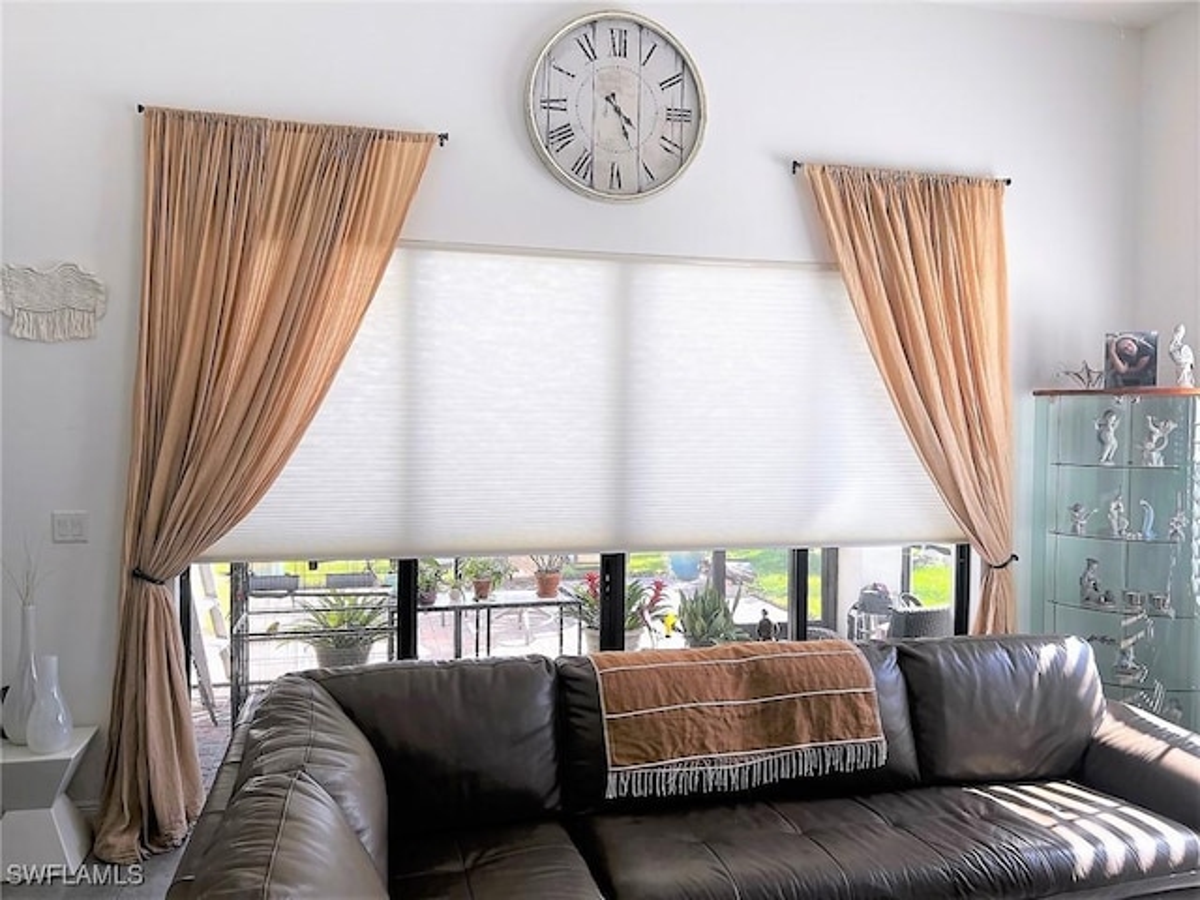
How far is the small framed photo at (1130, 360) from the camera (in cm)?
392.4
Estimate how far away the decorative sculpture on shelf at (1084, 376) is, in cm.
418.8
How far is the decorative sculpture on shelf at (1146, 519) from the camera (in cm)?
390.8
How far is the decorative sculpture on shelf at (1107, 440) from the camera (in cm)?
396.1
